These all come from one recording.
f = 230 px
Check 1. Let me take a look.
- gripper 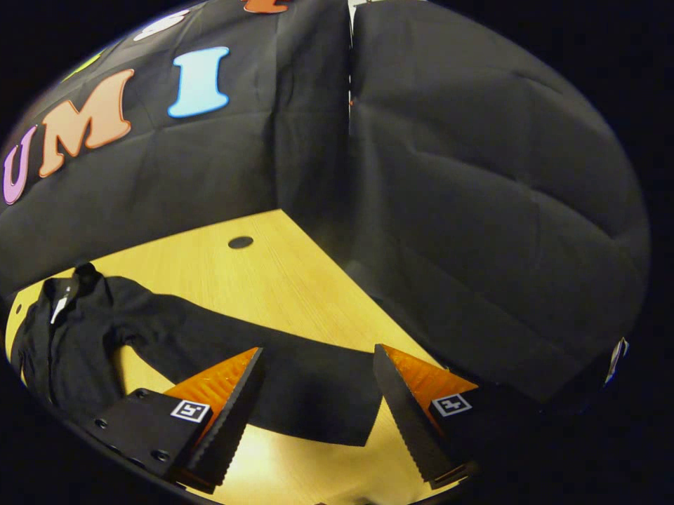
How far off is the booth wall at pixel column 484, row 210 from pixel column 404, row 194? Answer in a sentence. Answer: The distance separating pixel column 404, row 194 and the booth wall at pixel column 484, row 210 is roughly 0.239 m.
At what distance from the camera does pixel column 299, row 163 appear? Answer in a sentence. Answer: The range from the camera to pixel column 299, row 163 is 0.566 m.
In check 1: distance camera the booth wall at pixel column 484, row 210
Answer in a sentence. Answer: The camera is separated from the booth wall at pixel column 484, row 210 by 0.479 m.
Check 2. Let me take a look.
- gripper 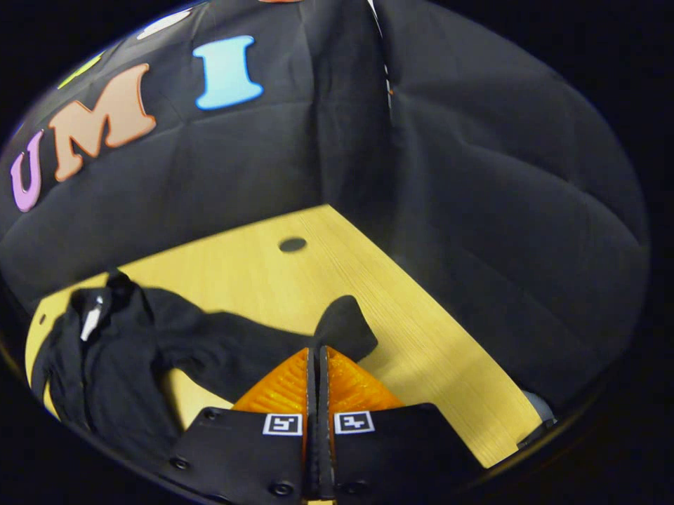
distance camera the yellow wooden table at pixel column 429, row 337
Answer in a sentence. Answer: The scene depth at the yellow wooden table at pixel column 429, row 337 is 0.216 m.
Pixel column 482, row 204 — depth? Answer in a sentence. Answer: The distance from the camera to pixel column 482, row 204 is 0.476 m.
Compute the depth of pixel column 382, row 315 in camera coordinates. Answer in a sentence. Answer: Along the camera's viewing axis, pixel column 382, row 315 is 0.248 m out.
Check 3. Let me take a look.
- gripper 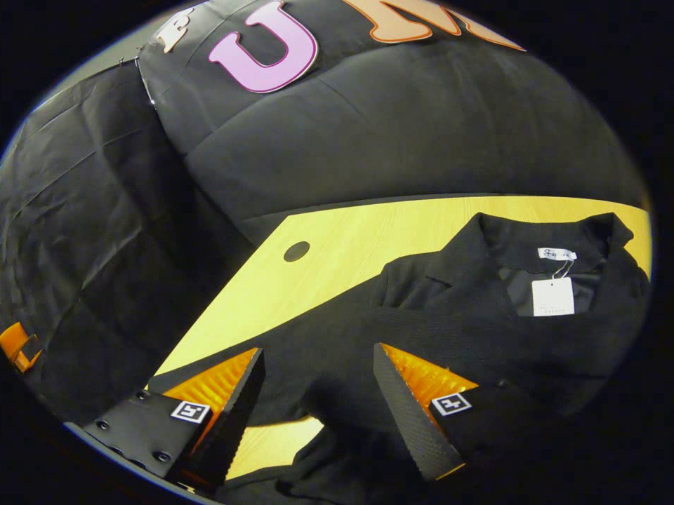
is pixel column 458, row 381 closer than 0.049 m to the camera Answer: No
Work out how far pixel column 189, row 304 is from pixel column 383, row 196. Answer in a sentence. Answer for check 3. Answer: Pixel column 189, row 304 and pixel column 383, row 196 sit about 0.720 m from each other.
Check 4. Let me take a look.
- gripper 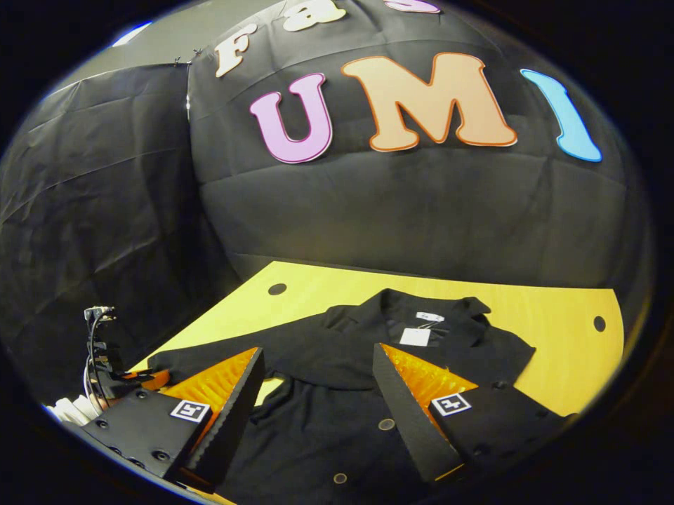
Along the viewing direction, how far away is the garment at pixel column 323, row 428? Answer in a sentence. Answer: In this image, the depth of the garment at pixel column 323, row 428 is roughly 0.206 m.
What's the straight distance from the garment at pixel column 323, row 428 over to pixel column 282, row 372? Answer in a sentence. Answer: Measured in 3D, the distance from the garment at pixel column 323, row 428 to pixel column 282, row 372 is 0.134 m.
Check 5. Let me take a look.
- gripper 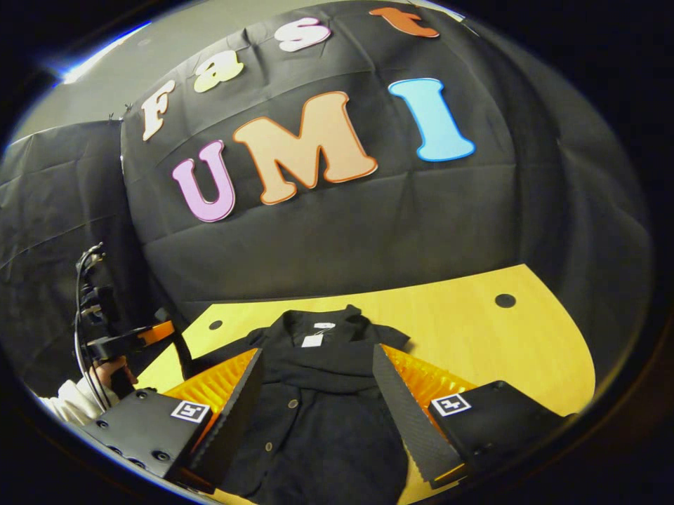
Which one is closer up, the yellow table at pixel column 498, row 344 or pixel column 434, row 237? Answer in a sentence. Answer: The yellow table at pixel column 498, row 344 and pixel column 434, row 237 differ in depth, and the closer of them is the yellow table at pixel column 498, row 344.
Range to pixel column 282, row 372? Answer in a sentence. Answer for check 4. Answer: The distance between the lens and pixel column 282, row 372 is 0.314 m.
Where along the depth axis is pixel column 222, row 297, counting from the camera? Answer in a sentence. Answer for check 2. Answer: In camera coordinates, pixel column 222, row 297 has a depth of 0.285 m.
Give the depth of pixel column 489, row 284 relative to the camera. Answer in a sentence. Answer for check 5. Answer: Measured from the camera, pixel column 489, row 284 is 0.476 m away.
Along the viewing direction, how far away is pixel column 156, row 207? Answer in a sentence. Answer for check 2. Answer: The z-distance from the camera to pixel column 156, row 207 is 0.409 m.
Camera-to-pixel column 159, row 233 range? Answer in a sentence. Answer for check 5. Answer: Pixel column 159, row 233 is at a depth of 0.785 m.
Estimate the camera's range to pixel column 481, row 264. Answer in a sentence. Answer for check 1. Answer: The distance between the lens and pixel column 481, row 264 is 0.515 m.
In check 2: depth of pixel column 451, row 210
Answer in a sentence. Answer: The range from the camera to pixel column 451, row 210 is 0.553 m.
